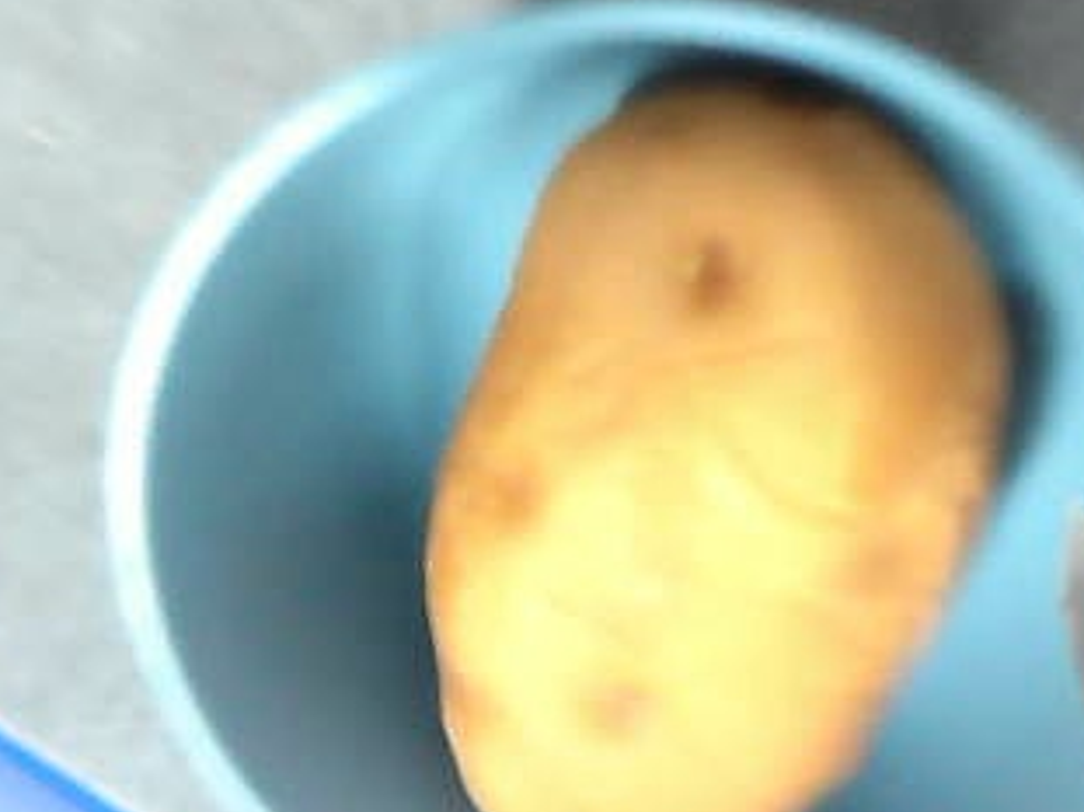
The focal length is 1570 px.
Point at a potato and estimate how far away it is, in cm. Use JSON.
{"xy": [719, 472], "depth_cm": 15.9}
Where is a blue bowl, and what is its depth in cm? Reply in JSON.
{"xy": [318, 308], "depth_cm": 18.9}
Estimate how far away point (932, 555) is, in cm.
16.7
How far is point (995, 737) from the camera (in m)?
0.19
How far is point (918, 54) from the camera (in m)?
0.20
